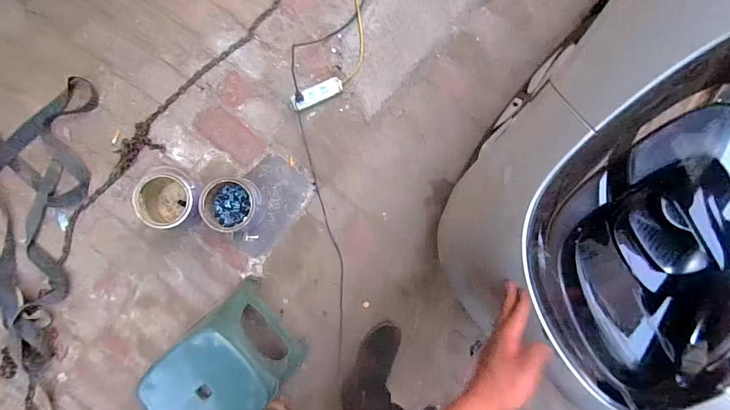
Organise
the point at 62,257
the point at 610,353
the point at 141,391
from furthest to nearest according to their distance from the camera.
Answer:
the point at 62,257 → the point at 141,391 → the point at 610,353

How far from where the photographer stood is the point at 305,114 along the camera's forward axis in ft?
4.008

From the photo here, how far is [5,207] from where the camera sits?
120.5 centimetres

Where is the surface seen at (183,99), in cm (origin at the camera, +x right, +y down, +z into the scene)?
(-58.9, -34.3, 121.2)

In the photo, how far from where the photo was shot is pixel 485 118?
1.217 meters

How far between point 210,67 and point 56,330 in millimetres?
963

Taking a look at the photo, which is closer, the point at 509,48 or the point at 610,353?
the point at 610,353

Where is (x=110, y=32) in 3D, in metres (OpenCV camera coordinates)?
(-0.805, -0.547, 1.183)

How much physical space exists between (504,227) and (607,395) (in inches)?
15.02

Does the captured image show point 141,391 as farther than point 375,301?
No

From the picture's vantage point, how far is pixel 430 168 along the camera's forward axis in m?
1.223

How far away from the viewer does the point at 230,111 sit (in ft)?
4.001

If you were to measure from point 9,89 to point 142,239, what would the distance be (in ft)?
2.097

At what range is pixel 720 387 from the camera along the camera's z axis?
0.412 metres

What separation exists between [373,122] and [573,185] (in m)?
0.823

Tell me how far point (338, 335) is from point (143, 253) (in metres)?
0.681

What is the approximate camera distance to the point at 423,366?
1177 mm

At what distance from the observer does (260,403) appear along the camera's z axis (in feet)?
2.814

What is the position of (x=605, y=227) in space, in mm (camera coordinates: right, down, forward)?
(305, 29, 472)

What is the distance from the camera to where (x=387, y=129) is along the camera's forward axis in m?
1.222

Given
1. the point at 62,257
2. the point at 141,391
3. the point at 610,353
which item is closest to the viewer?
the point at 610,353

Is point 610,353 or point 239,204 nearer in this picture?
point 610,353

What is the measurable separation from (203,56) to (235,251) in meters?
0.636
